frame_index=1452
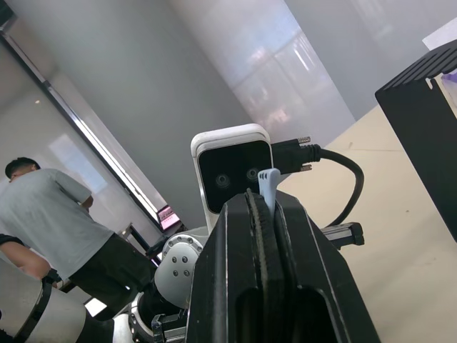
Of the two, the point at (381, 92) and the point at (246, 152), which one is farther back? It's the point at (381, 92).
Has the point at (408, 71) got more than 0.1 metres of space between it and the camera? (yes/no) Yes
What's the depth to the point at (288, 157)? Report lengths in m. 0.168 metres.
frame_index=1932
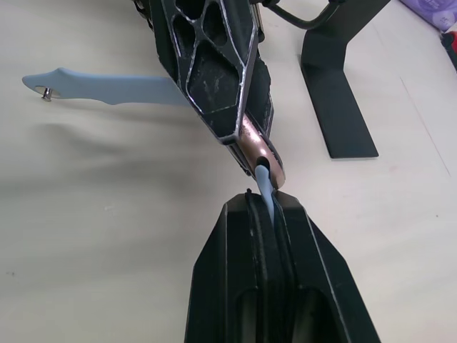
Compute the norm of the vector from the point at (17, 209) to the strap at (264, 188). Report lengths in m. Somewhere around 0.113 metres.
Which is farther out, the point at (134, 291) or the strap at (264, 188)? The point at (134, 291), I'd say.
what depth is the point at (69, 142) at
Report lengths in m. Looks like 0.142 metres.
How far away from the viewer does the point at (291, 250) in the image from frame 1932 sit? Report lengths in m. Approximately 0.064 metres.
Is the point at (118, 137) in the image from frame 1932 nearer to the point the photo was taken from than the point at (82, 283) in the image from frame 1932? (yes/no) No
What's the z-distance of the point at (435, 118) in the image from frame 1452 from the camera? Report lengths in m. Estimated at 0.191 metres.
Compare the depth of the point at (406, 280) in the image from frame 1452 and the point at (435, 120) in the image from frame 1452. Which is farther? The point at (406, 280) in the image from frame 1452 is further.
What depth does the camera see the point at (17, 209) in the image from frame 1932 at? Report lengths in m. 0.122 metres or so.
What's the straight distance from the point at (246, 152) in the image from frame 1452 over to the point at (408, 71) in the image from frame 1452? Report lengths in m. My estimate is 0.144 metres.
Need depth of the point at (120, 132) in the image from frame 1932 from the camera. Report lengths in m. I'd estimate 0.155 metres.
